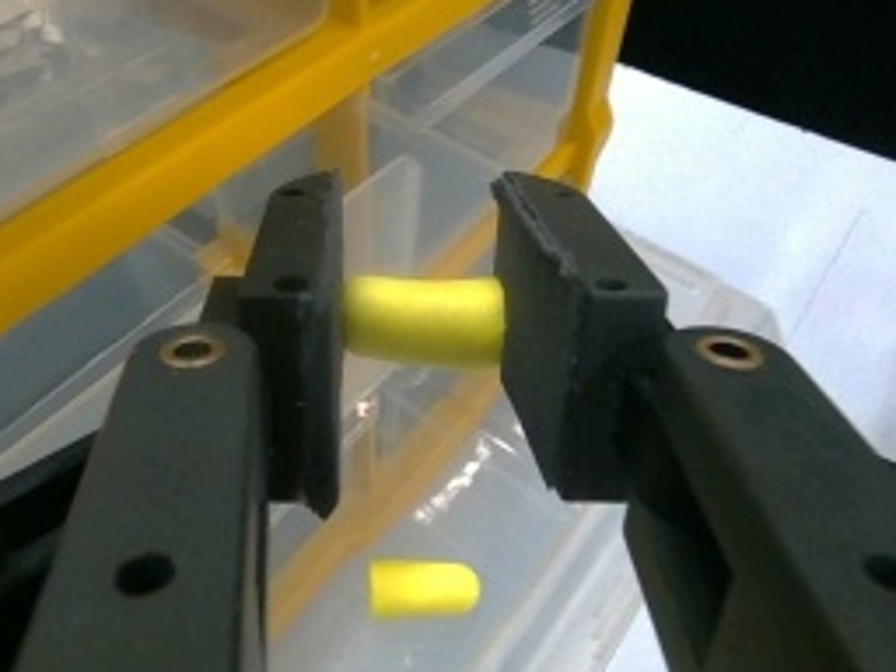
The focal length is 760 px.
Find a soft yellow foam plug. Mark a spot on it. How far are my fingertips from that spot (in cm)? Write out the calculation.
Where the fingertips would meet: pixel (401, 272), depth ≈ 10.8 cm
Soft yellow foam plug: pixel (432, 323), depth ≈ 10.0 cm
Ahead = object depth - fingertip depth = 10.0 - 10.8 = -0.8 cm
Right of the fingertips ≈ 0.4 cm
Down from the fingertips ≈ 0.7 cm
Straight-line distance = √(ahead² + right² + down²) = √((-0.8)² + 0.4² + 0.7²) = 1.1 cm
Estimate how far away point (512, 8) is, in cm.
20.0
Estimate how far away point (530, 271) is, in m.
0.096
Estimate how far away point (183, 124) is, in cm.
14.1
